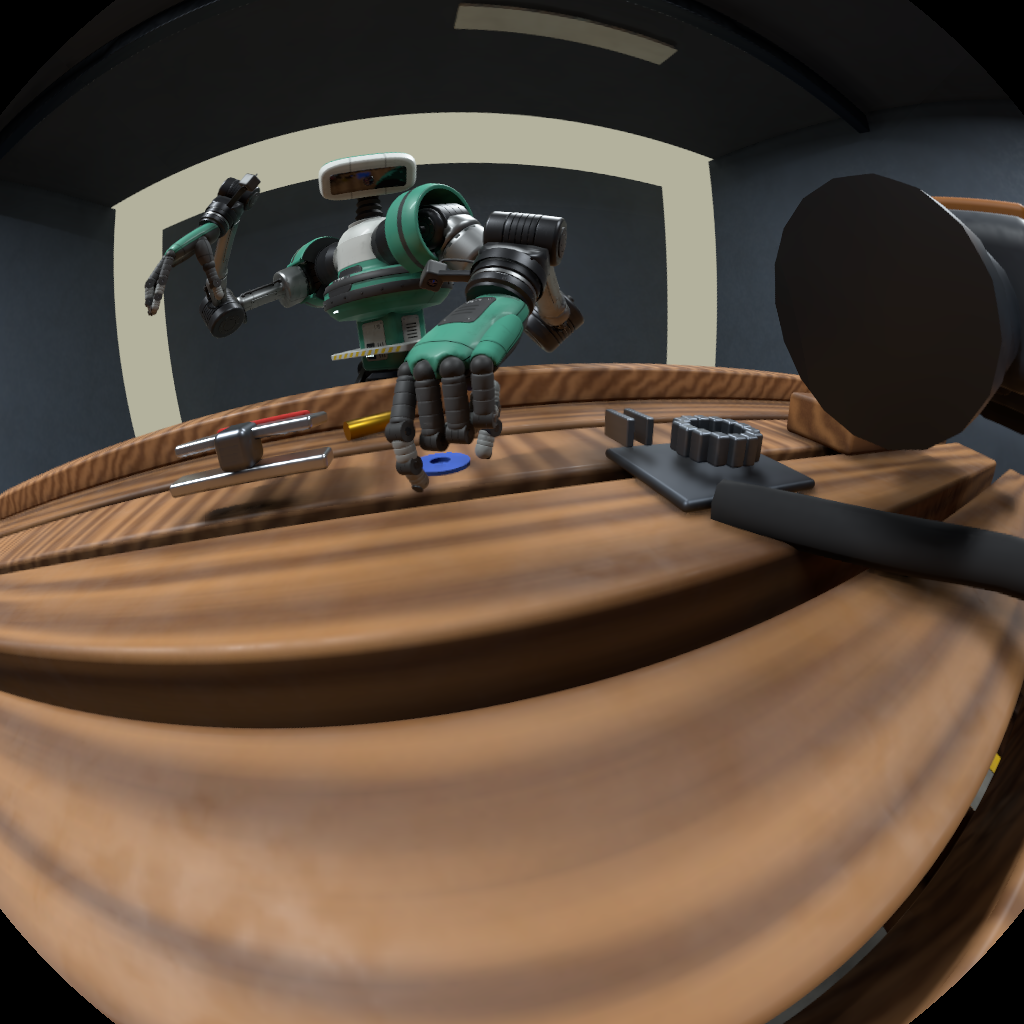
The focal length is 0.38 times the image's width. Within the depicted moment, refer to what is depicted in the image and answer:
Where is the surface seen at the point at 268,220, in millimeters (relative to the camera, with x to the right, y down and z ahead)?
(-2984, -3573, 3172)

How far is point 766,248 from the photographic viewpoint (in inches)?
108.03

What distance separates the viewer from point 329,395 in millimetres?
516

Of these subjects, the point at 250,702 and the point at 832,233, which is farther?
the point at 250,702

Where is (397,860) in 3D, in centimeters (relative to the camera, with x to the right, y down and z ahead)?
(-3.1, 9.4, 7.3)

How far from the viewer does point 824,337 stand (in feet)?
0.43

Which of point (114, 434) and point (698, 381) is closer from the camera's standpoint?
point (698, 381)

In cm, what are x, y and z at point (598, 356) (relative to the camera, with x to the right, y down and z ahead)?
(117.9, -212.0, 495.1)

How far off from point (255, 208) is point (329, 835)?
577.1 cm

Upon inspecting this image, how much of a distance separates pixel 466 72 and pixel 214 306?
3.18m

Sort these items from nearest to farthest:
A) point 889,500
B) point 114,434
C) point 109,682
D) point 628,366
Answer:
1. point 109,682
2. point 889,500
3. point 628,366
4. point 114,434

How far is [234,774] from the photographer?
0.09m

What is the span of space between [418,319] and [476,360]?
703 millimetres

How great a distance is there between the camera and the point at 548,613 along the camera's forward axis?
17.3 cm

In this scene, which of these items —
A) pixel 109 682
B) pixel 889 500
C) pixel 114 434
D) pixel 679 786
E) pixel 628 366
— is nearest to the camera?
pixel 679 786

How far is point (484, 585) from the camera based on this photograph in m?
0.19

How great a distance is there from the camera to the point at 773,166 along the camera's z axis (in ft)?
7.04

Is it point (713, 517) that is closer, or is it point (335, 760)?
point (335, 760)

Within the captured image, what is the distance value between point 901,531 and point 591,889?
0.767 ft

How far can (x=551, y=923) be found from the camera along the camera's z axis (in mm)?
57

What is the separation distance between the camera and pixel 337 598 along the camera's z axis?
182mm

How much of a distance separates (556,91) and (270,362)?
4.34m

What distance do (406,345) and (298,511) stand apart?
54.6cm
